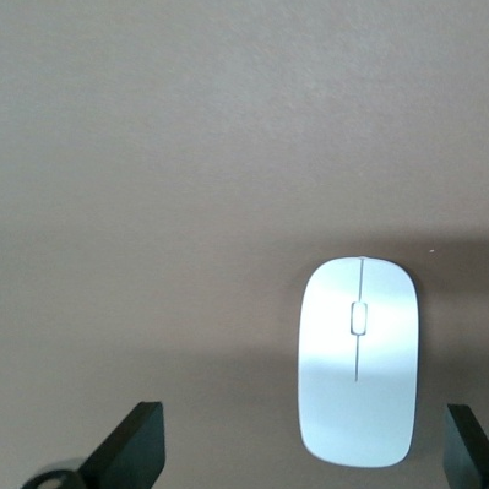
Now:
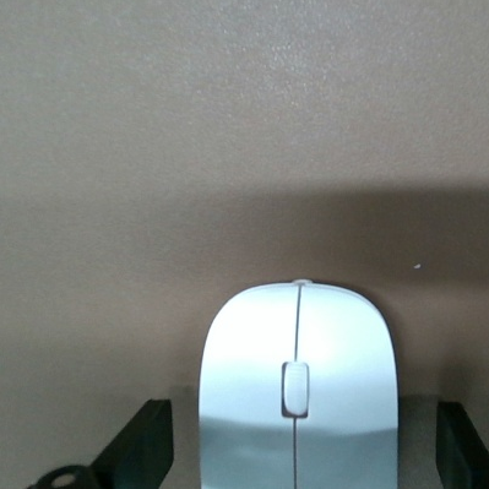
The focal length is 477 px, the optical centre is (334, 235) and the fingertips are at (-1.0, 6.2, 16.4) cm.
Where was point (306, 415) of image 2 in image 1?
[364, 333]
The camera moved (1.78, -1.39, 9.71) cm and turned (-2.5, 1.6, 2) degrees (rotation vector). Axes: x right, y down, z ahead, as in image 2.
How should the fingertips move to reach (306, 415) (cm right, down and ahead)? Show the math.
Same point in image 1: (364, 333)
Lens distortion: small
Without the rotation = (364, 333) rotated by (2.5, -1.6, -2) degrees = (353, 311)
Disparity in y = 311 - 415 = -104 px
Pixels from centre = 311 - 235 = 76 px
Depth = (focal length × move down - pixels from centre × move ahead) / disparity = (477 × (-1.39) - 76 × 9.71) / (-104) = (-663.03 - 737.96) / (-104) = -1400.99 / (-104) = 13.5 cm
Right of the camera = (x - centre x) × depth / focal length = (306 - 334) × 13.5 / 477 = -0.8 cm
Down from the camera = (y - centre y) × depth / focal length = (415 - 235) × 13.5 / 477 = 5.1 cm
From the fingertips = (right, down, depth) - fingertips = (-0.8, 5.1, 13.5) - (-1.0, 6.2, 16.4) = (0.2, -1.1, -2.9) cm
Between the fingers? maybe
